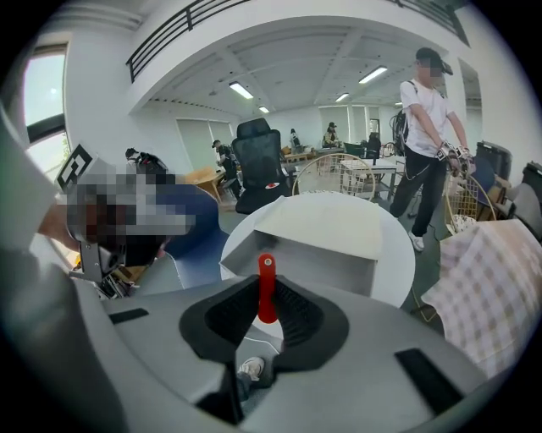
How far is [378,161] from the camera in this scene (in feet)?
4.487

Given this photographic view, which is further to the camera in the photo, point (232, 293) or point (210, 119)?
point (210, 119)

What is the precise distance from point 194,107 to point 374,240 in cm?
481.2

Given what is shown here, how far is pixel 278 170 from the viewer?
128.3 centimetres

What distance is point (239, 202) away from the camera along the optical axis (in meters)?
1.157

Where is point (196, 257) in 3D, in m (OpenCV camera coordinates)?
(-0.429, 0.256, 0.674)

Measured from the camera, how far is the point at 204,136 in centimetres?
345.8

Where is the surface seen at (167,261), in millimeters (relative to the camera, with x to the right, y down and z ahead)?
(-1350, 628, 1362)

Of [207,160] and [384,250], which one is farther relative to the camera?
[207,160]

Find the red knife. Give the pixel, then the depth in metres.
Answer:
[266, 283], 0.102 metres

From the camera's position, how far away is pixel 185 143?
8.945ft

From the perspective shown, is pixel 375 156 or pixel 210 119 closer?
pixel 375 156

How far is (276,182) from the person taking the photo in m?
1.344

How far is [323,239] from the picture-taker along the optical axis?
205 millimetres

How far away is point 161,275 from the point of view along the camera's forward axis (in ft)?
3.842

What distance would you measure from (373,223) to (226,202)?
120.85 inches

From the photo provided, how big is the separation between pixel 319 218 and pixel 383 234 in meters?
0.182

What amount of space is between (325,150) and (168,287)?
168.28 inches
